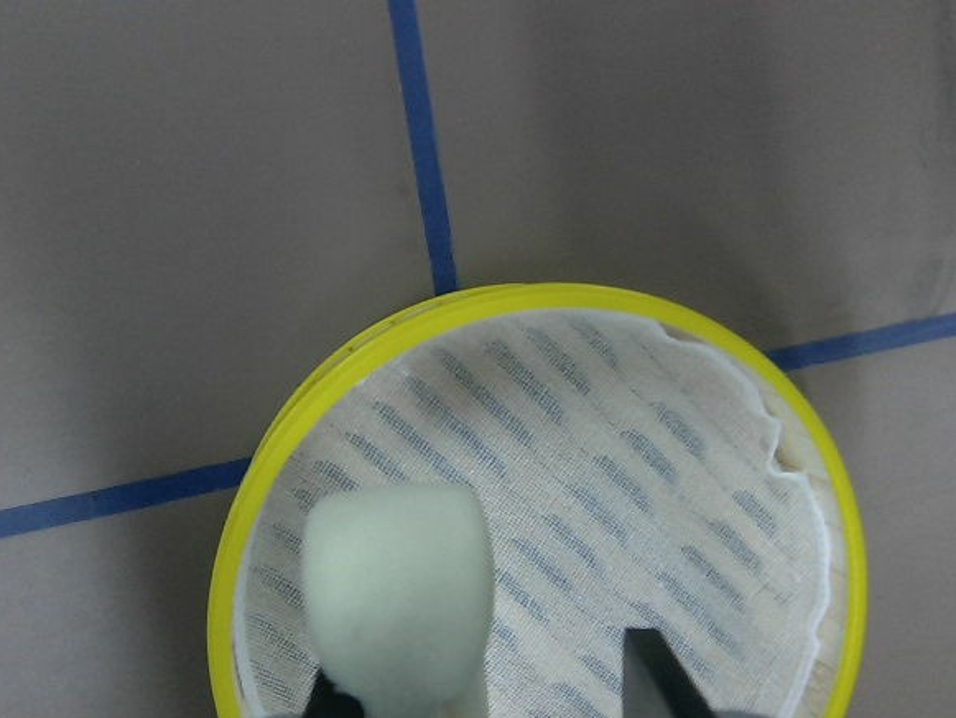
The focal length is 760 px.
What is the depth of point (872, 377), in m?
0.32
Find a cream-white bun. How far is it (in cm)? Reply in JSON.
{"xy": [397, 593], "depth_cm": 14.3}
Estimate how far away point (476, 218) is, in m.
0.29
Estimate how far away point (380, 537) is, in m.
0.15
